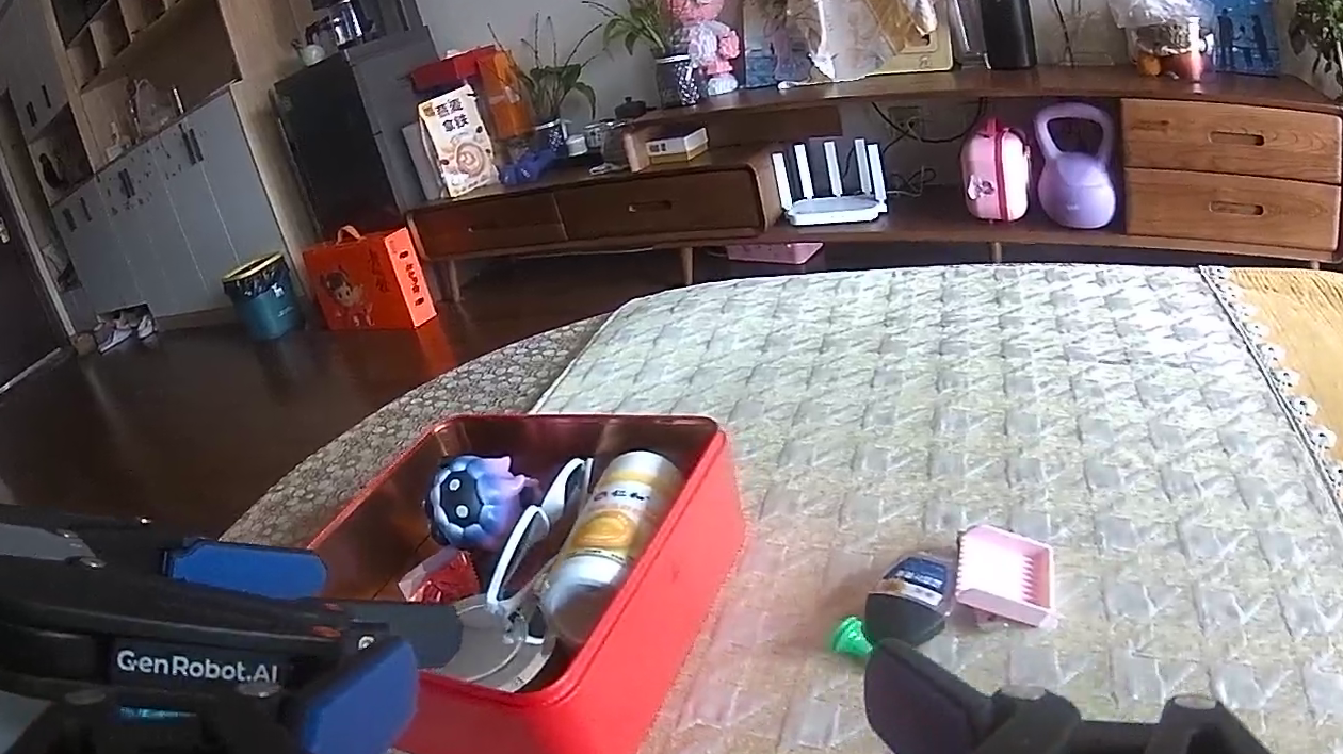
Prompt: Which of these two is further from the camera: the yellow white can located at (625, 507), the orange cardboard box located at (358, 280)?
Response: The orange cardboard box.

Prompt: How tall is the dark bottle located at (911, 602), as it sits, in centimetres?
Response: It's 1.6cm tall.

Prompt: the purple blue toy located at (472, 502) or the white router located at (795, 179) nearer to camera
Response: The purple blue toy is closest.

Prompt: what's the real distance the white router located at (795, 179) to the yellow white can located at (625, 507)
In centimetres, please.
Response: 169.6cm or so.

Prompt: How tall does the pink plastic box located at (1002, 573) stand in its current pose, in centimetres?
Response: I'd say 1.9cm.

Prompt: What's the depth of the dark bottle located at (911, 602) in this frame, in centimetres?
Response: Estimated at 31.2cm.

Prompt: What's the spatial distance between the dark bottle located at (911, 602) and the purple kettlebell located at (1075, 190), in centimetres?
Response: Around 146.4cm, point to point.

